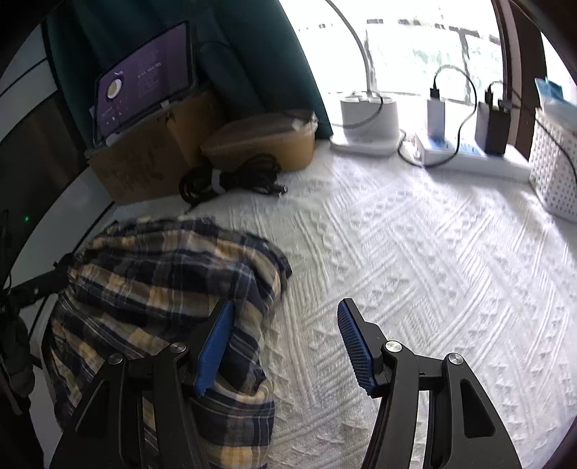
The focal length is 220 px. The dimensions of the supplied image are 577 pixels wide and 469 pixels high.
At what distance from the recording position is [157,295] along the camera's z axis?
0.129 metres

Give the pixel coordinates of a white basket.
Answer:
[555, 170]

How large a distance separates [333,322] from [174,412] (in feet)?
0.389

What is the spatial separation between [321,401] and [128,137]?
1.295 feet

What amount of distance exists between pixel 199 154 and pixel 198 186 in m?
0.055

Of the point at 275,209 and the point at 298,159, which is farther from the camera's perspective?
the point at 298,159

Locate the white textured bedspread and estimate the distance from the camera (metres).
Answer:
[415,260], 0.157 metres

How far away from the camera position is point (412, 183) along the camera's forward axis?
21.7cm

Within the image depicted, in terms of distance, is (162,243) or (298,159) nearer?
(162,243)

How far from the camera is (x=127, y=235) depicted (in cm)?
15.7

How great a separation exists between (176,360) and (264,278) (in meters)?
0.083

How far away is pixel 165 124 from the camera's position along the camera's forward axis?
227 millimetres

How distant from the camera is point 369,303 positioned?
14.6cm

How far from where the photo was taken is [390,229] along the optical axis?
0.184 metres

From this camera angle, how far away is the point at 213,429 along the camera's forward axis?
0.080 meters

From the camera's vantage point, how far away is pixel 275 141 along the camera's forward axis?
0.245 metres

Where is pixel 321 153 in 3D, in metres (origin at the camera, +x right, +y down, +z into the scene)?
(0.052, -0.138, 0.305)

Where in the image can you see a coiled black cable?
[230,176]

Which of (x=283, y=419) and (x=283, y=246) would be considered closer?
(x=283, y=419)

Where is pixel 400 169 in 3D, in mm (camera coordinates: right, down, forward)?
(141, -97, 240)

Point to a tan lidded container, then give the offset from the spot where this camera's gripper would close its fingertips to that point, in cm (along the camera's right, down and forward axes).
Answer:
(264, 143), offset (-2.7, -16.1, 11.9)
